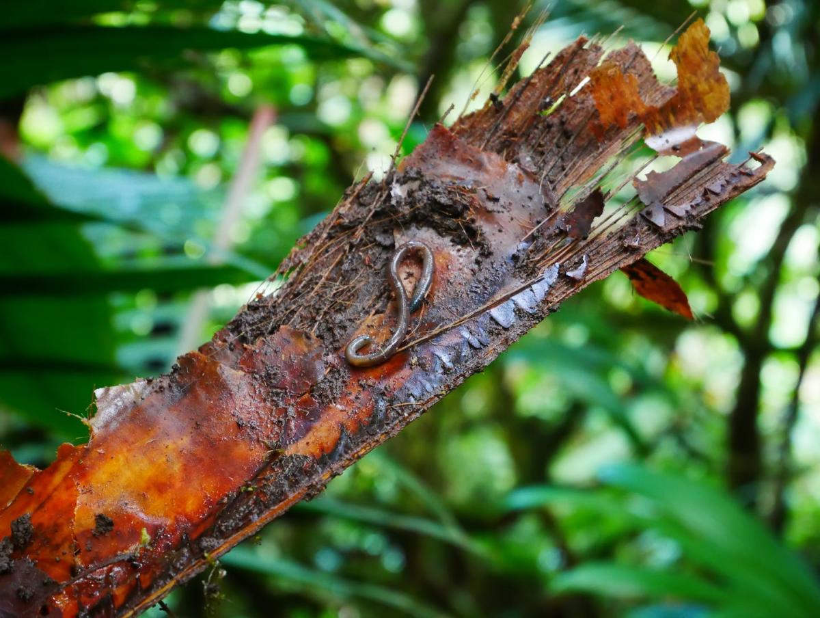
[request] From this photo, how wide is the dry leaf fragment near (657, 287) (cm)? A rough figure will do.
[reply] 1 centimeter
